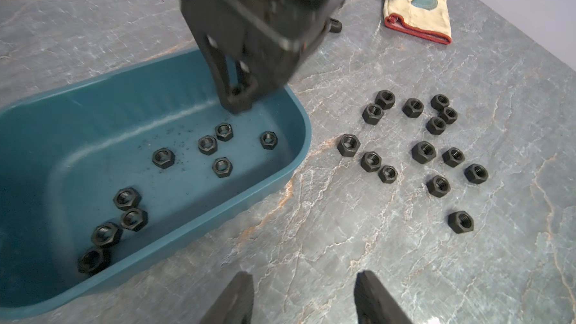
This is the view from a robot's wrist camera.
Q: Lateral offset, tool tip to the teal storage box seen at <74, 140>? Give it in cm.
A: Maybe 22.3 cm to the left.
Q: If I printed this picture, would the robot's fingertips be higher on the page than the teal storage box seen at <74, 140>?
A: No.
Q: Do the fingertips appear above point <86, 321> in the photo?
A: Yes.
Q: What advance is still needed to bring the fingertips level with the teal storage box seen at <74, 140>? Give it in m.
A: I'd say 0.136 m.
